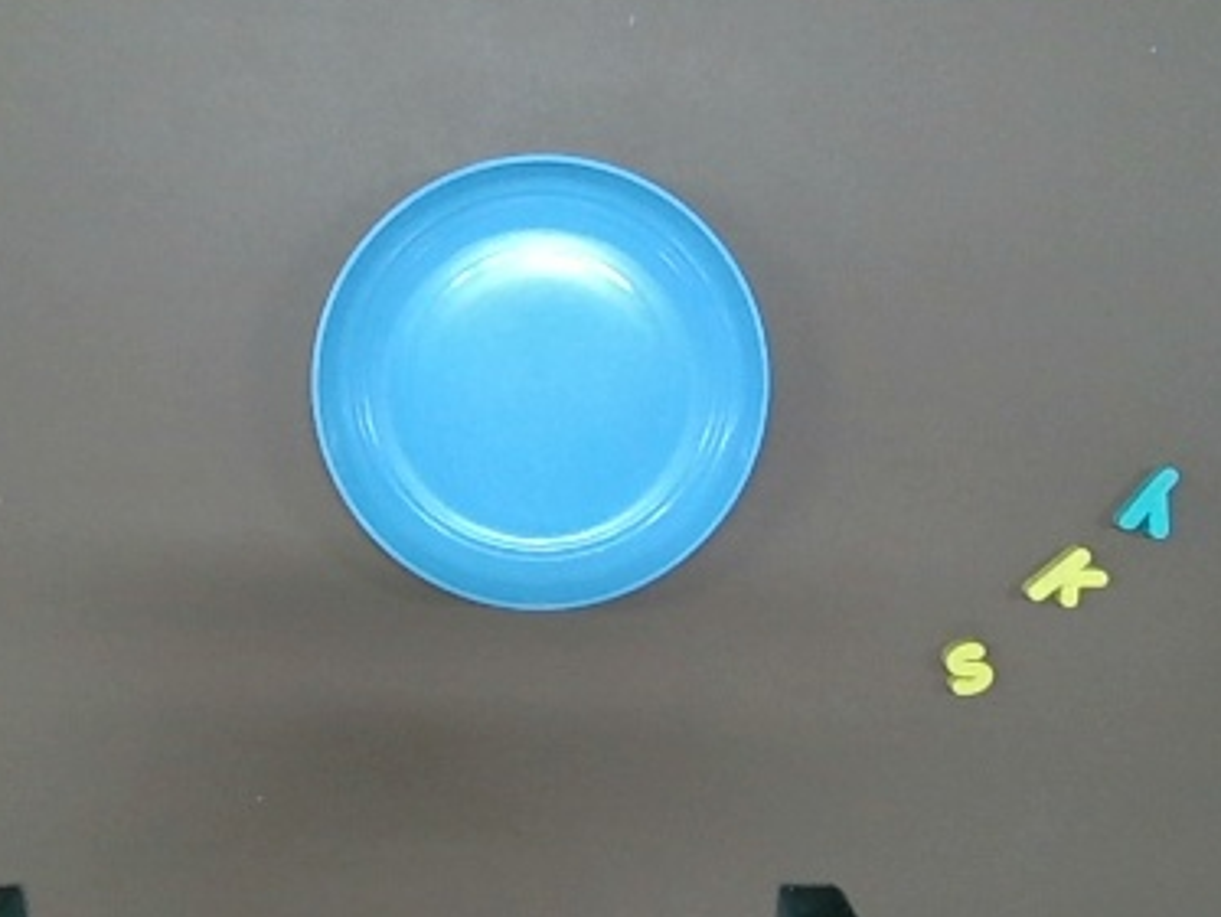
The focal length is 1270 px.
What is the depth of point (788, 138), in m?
0.560
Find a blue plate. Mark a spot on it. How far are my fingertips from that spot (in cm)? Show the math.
Where the fingertips would meet: at (407, 913), depth ≈ 16.4 cm
Blue plate: at (537, 380), depth ≈ 56.5 cm
Ahead = object depth − fingertip depth = 56.5 − 16.4 = 40.1 cm
Right of the fingertips ≈ 3.3 cm
Down from the fingertips ≈ -8.7 cm
Distance = √(ahead² + right² + down²) = √(40.1² + 3.3² + (-8.7)²) = 41.2 cm
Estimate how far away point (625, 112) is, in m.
0.559
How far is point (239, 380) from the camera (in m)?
0.571
